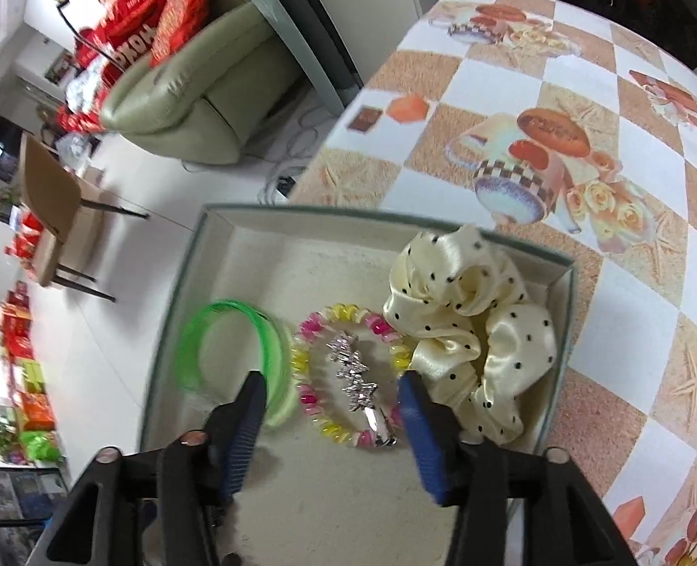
1. How far does the camera sit from the surface at column 101, row 140? (Unit: inches) No need to be exact. Digits only.
88
2. Measure the straight-line distance from the surface at column 81, row 180 to the surface at column 98, row 259. (Unit: inches) No need to be exact. Digits only.
25
3. the surface at column 350, row 224 or the surface at column 223, row 177 nearer to camera
surface at column 350, row 224
4. distance the surface at column 471, row 83 and the surface at column 350, row 224
(Unit: inches) No need to be exact. Digits only.
6
